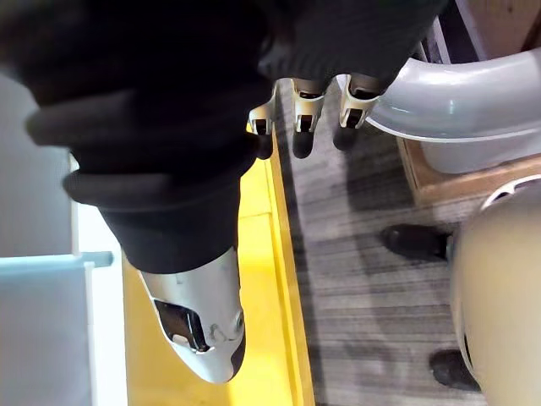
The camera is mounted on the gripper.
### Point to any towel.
Not in view

